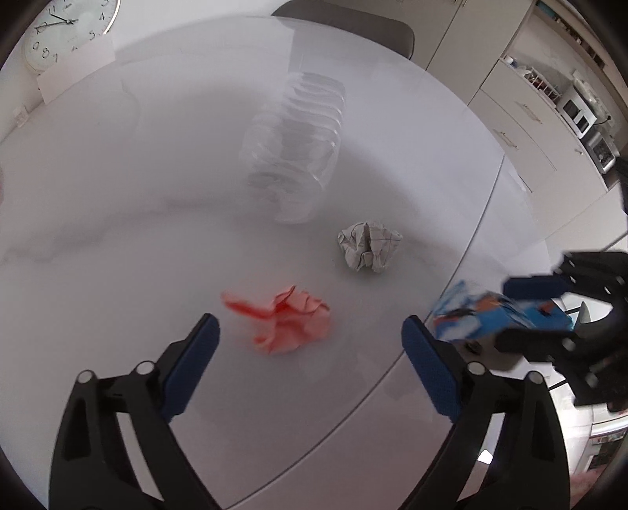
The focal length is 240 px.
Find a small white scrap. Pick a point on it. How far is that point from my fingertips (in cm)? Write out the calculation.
Where the fingertips would meet: pixel (309, 319), depth ~ 13.1 cm
Small white scrap: pixel (367, 243), depth ~ 14.1 cm
Forward = object depth - fingertip depth = 14.1 - 13.1 = 1.0 cm
Right of the fingertips ~ 3.4 cm
Down from the fingertips ~ -4.2 cm
Distance = sqrt(forward**2 + right**2 + down**2) = sqrt(1.0**2 + 3.4**2 + (-4.2)**2) = 5.5 cm
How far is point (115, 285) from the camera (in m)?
0.119
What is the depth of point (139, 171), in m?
0.157
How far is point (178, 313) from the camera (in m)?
0.124
